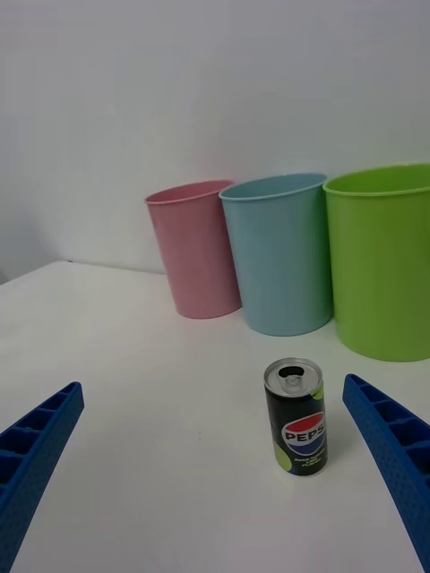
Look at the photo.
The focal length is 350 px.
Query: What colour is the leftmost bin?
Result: Pink
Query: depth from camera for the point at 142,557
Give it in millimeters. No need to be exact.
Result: Approximately 294 millimeters
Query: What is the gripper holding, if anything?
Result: Nothing
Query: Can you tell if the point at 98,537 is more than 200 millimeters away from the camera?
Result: Yes
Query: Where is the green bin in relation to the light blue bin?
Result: The green bin is next to the light blue bin, on its right.
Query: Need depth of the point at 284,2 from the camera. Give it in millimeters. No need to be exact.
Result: Approximately 489 millimeters
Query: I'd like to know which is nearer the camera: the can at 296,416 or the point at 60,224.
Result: The can at 296,416
